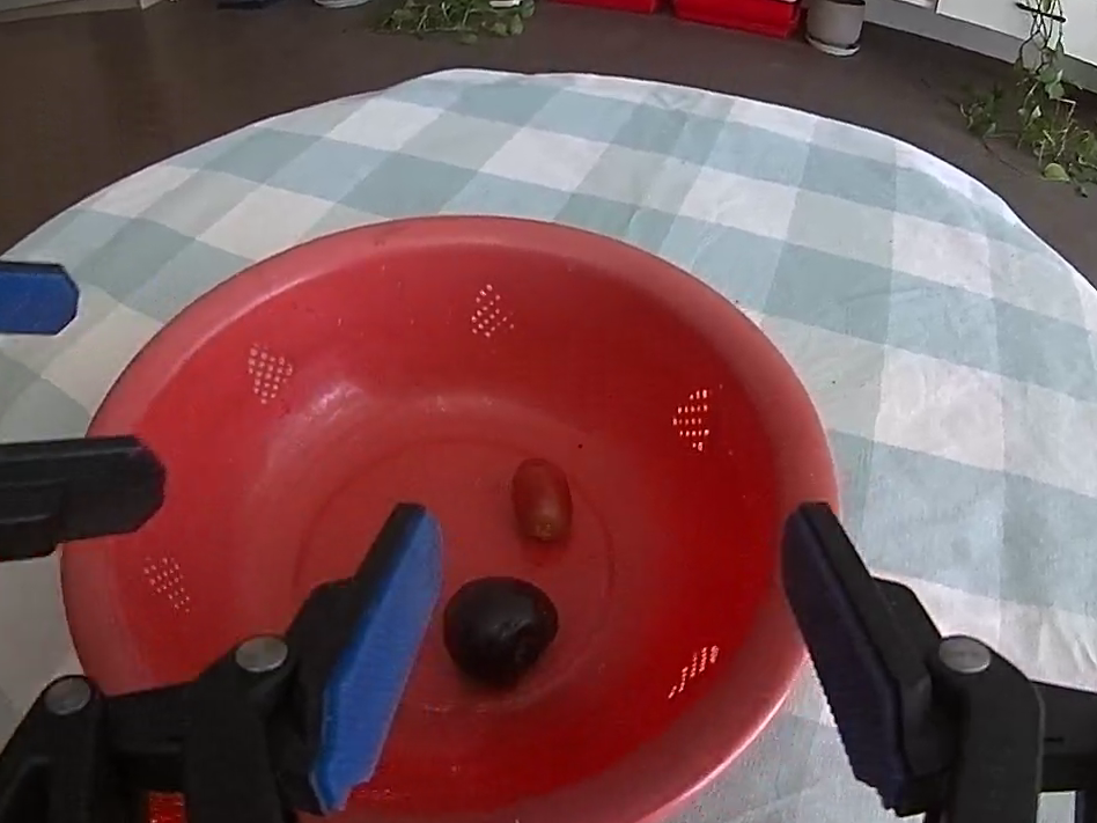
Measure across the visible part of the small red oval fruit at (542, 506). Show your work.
Physical size: about 2.5 cm
Endpoints: (542, 460), (542, 543)
Size in the image = 543 - 460 = 83 px
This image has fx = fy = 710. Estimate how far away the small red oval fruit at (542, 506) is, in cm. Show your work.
Depth = focal length * physical size / size in the image = 710 * 2.5 / 83 = 21.4 cm
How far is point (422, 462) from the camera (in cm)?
22.6
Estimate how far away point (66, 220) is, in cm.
32.6
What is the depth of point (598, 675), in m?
0.173
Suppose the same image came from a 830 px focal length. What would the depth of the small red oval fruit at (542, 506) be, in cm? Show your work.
Depth = focal length * physical size / size in the image = 830 * 2.5 / 83 = 25.0 cm
